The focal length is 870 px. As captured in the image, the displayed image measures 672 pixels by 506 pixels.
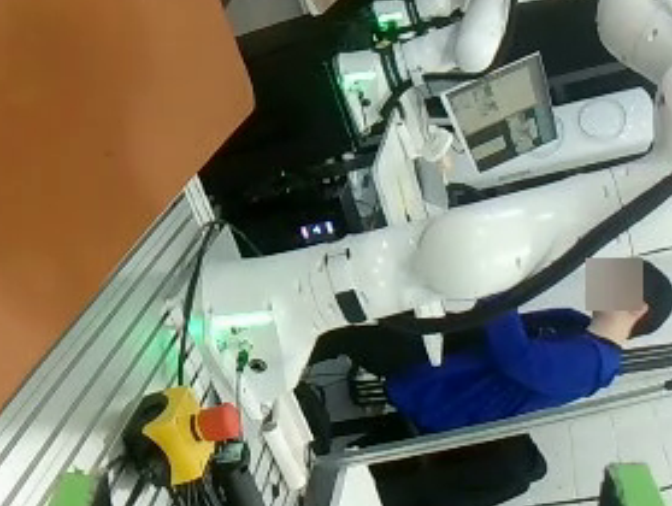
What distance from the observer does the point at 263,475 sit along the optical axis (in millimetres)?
1106

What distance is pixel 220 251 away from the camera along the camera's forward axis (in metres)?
1.15

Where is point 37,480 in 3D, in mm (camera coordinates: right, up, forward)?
(-256, -195, 702)

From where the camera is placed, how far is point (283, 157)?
222.9cm

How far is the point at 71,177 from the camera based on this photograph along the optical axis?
0.74 meters

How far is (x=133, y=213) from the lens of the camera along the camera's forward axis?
0.85 m

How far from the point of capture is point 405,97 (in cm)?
264.8

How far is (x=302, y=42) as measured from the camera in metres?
2.12

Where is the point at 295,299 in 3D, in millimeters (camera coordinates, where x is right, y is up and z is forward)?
(-49, -57, 1051)

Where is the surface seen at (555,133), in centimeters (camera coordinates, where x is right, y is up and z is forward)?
(88.3, 48.0, 342.6)

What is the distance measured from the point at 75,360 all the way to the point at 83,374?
16 mm

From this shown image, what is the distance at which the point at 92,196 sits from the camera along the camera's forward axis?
0.78 metres

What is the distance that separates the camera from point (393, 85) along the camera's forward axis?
2.30 m

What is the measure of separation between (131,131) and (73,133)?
12.2 cm
